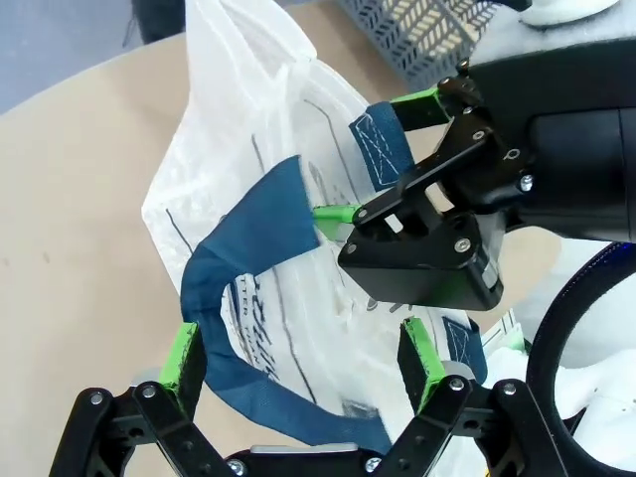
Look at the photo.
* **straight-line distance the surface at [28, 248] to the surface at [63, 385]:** 17 cm
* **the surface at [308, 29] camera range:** 46 cm
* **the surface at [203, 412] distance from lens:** 39 cm
